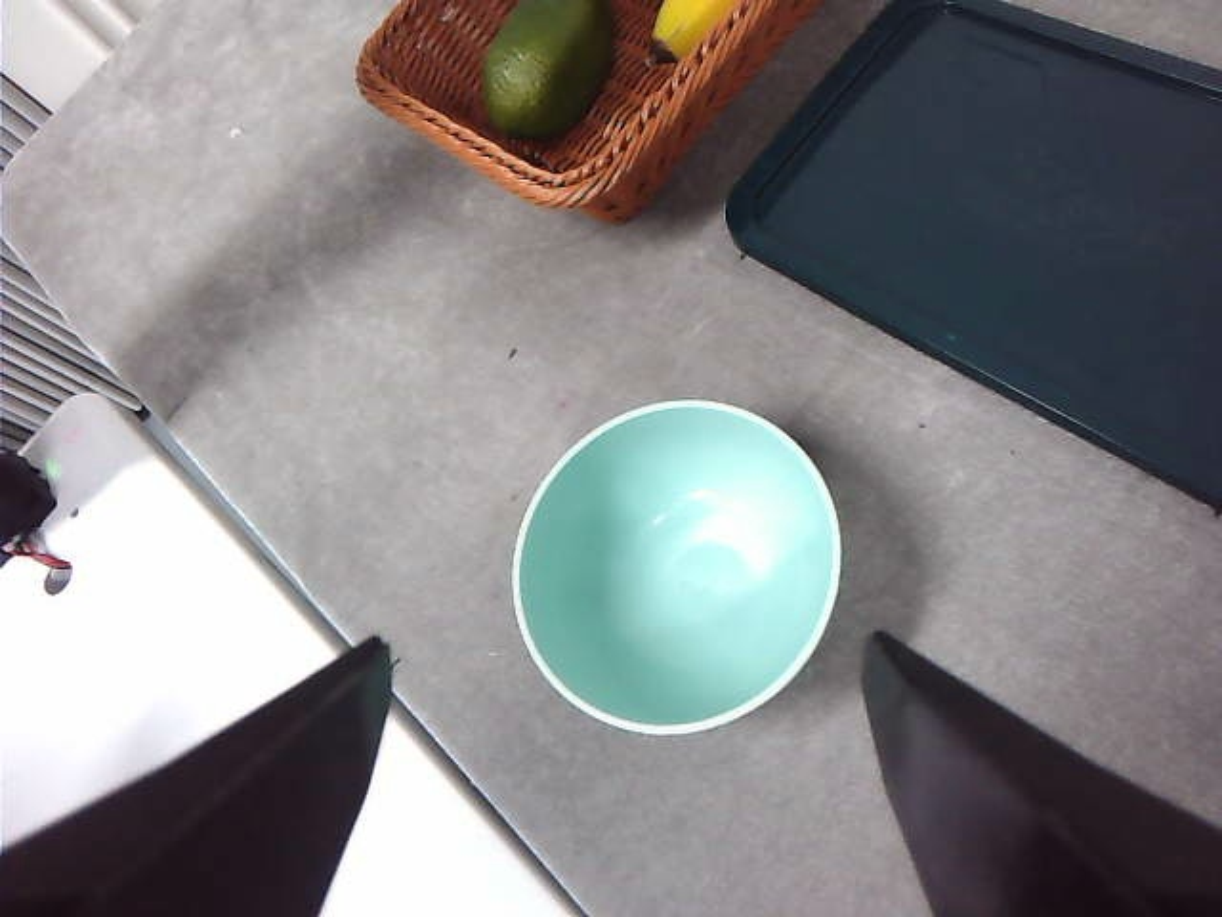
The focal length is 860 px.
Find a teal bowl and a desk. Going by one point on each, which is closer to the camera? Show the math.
Teal bowl: at (680, 566), depth ≈ 35.4 cm
Desk: at (342, 325), depth ≈ 47.5 cm
Depths: 35.4 < 47.5
Closer to the camera: teal bowl
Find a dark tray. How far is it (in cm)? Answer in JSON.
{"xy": [991, 213], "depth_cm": 36.6}
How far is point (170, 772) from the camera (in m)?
0.085
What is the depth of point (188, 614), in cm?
43.6
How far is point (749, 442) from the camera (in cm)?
32.1
